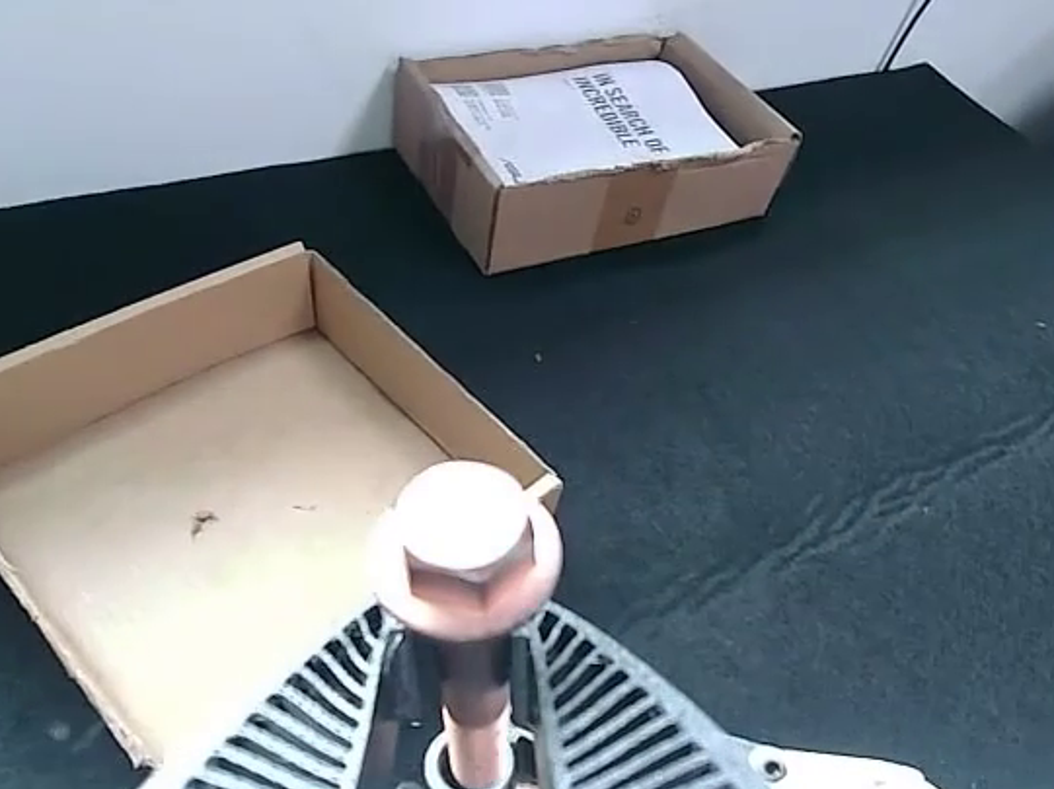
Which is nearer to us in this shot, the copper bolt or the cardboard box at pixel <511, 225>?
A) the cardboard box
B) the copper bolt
B) the copper bolt
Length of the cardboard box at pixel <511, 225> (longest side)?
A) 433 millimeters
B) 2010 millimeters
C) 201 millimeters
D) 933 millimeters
C) 201 millimeters
